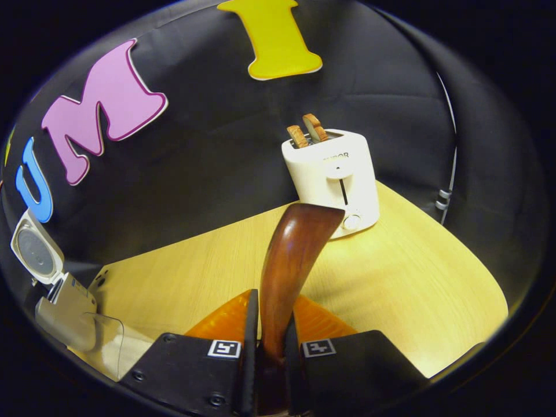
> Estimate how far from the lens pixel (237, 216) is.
47.9 centimeters
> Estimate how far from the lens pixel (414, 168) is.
38.3 centimeters
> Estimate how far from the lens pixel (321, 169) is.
22.3 centimeters
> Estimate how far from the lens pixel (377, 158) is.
40.0 centimeters
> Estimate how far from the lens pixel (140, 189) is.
34.7 centimeters
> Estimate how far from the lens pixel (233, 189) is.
42.6 centimeters
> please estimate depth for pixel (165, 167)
33.5 centimeters
